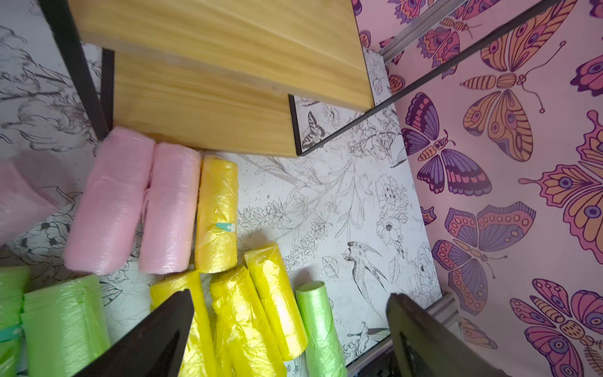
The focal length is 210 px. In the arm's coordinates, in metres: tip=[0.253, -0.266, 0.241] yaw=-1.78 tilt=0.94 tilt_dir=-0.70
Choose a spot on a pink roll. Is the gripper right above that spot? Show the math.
Pink roll: at (107, 215)
Where the gripper would land: (201, 276)
Gap right in the picture ≈ -0.098 m
Gap up in the picture ≈ 0.058 m
Picture right, in the arm's axes = (cos(yaw), sin(yaw)) = (cos(-1.78), sin(-1.78)) = (-0.208, -0.978)
Picture up, in the arm's axes = (-sin(yaw), cos(yaw)) = (0.978, -0.208)
Move = gap right × picture right + gap up × picture up = -0.098 × (-0.208, -0.978) + 0.058 × (0.978, -0.208) = (0.077, 0.084) m
Goal = tip + move = (0.253, -0.266) + (0.077, 0.084) = (0.330, -0.182) m
Distance to move = √(0.077² + 0.084²) = 0.114 m
Lined up (within 0.02 m)? 0.114 ≥ 0.02, so no
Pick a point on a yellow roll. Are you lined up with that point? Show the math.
Yellow roll: at (264, 262)
Where the gripper would land: (201, 276)
Gap right in the picture ≈ 0.077 m
Gap up in the picture ≈ 0.014 m
Picture right, in the arm's axes = (cos(yaw), sin(yaw)) = (cos(-1.78), sin(-1.78)) = (-0.208, -0.978)
Picture up, in the arm's axes = (-sin(yaw), cos(yaw)) = (0.978, -0.208)
Move = gap right × picture right + gap up × picture up = 0.077 × (-0.208, -0.978) + 0.014 × (0.978, -0.208) = (-0.002, -0.078) m
Goal = tip + move = (0.253, -0.266) + (-0.002, -0.078) = (0.251, -0.344) m
Distance to move = √((-0.002)² + (-0.078)²) = 0.078 m
Lined up (within 0.02 m)? 0.078 ≥ 0.02, so no
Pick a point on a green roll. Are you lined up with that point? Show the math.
Green roll: at (325, 359)
Where the gripper would land: (201, 276)
Gap right in the picture ≈ 0.181 m
Gap up in the picture ≈ -0.110 m
Picture right, in the arm's axes = (cos(yaw), sin(yaw)) = (cos(-1.78), sin(-1.78)) = (-0.208, -0.978)
Picture up, in the arm's axes = (-sin(yaw), cos(yaw)) = (0.978, -0.208)
Move = gap right × picture right + gap up × picture up = 0.181 × (-0.208, -0.978) + (-0.110) × (0.978, -0.208) = (-0.145, -0.154) m
Goal = tip + move = (0.253, -0.266) + (-0.145, -0.154) = (0.108, -0.420) m
Distance to move = √((-0.145)² + (-0.154)²) = 0.212 m
Lined up (within 0.02 m)? 0.212 ≥ 0.02, so no
